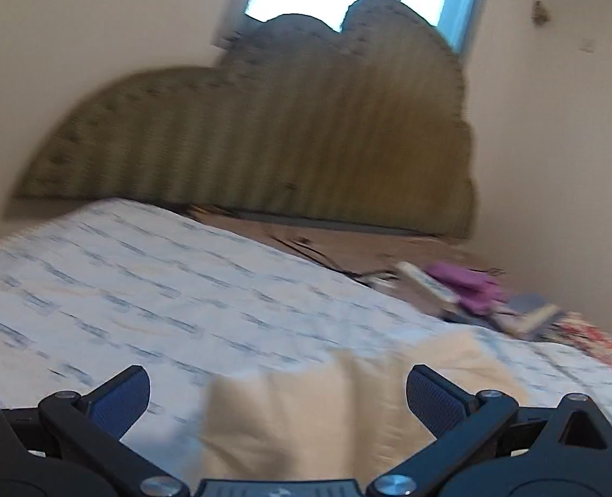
What distance is the point at (314, 142) from the camera at, in cm? A rough figure will do. Tell me briefly.
Answer: About 108 centimetres.
what's the real distance the point at (534, 129) to the point at (532, 170)
Use cm. A rough figure will do. Tell me briefly.
Answer: Looks like 24 centimetres.
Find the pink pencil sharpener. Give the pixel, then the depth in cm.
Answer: This image doesn't seem to have a pink pencil sharpener in it.
